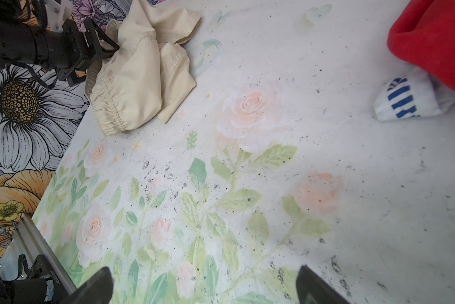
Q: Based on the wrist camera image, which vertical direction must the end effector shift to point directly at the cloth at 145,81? up
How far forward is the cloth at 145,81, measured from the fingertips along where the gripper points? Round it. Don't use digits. thirty-one centimetres
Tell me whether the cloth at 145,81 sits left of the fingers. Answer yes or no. yes
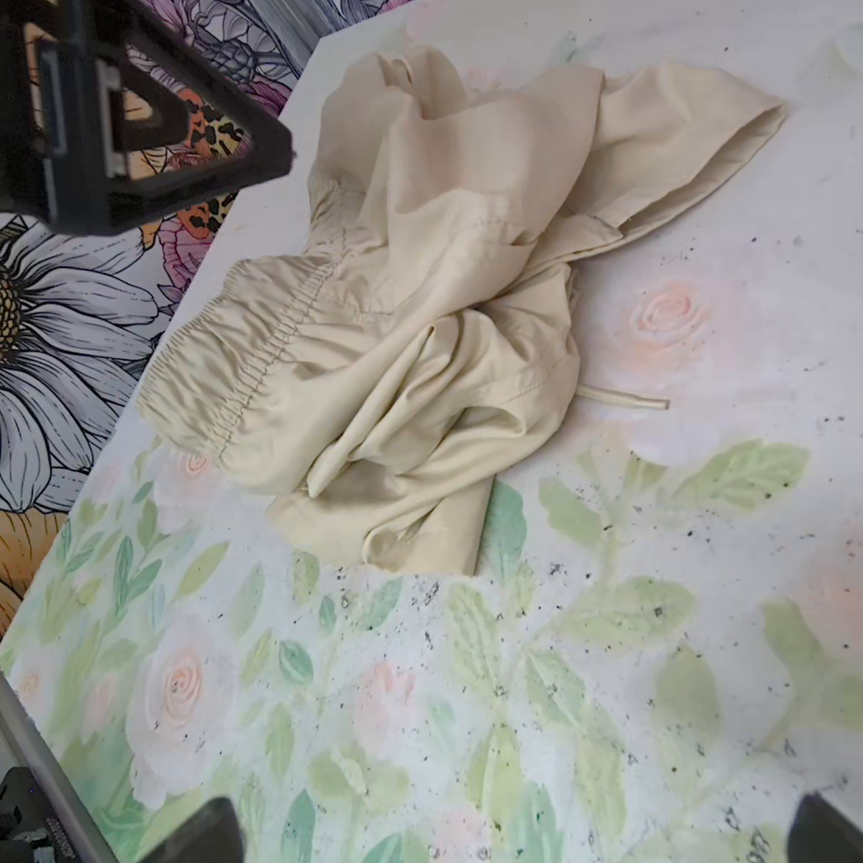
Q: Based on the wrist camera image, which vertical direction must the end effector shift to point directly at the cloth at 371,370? up
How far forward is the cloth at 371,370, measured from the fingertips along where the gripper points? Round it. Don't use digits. eighteen centimetres
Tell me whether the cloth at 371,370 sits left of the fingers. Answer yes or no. yes
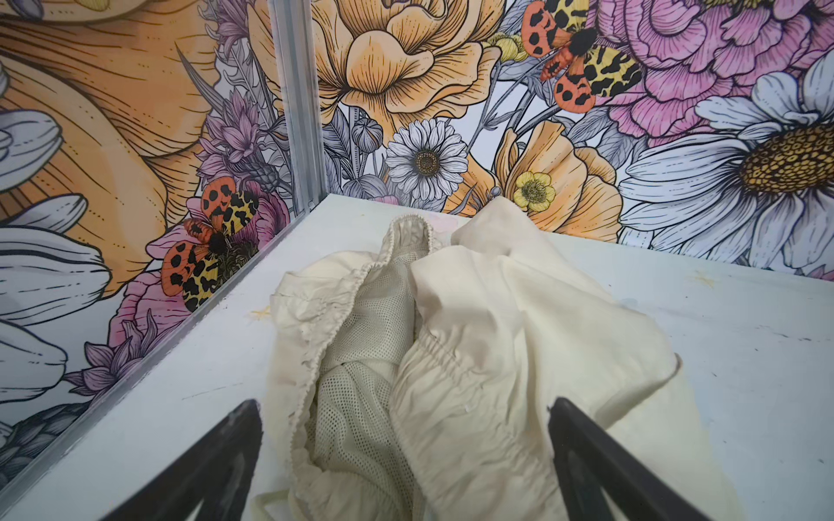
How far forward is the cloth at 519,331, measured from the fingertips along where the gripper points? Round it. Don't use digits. five centimetres
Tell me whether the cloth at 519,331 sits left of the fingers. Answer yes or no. no
